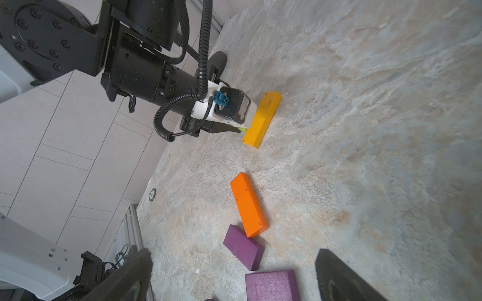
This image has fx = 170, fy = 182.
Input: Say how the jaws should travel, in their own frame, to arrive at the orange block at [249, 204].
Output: right 21 mm, down 76 mm, forward 128 mm
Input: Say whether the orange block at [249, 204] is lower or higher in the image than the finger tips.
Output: higher
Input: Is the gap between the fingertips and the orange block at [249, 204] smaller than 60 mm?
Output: no
